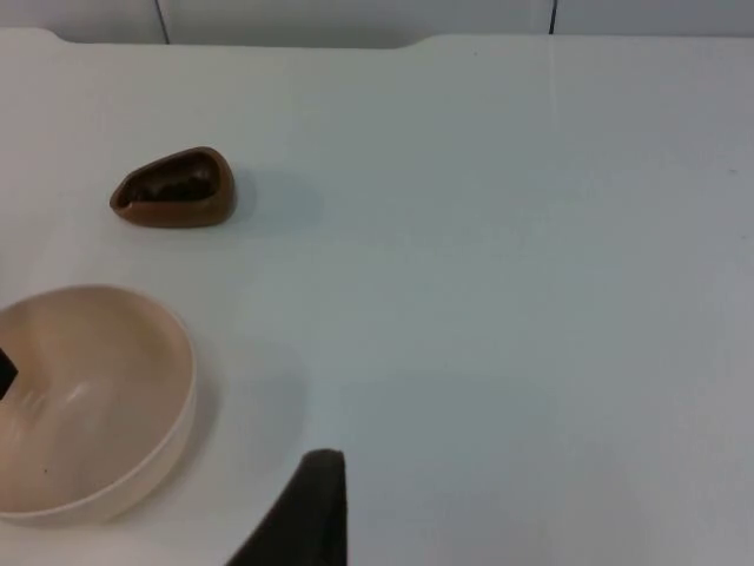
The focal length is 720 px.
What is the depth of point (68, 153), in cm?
63.0
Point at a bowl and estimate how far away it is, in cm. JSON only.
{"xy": [98, 403], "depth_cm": 45.8}
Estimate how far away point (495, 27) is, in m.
0.73
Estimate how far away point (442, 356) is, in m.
0.47
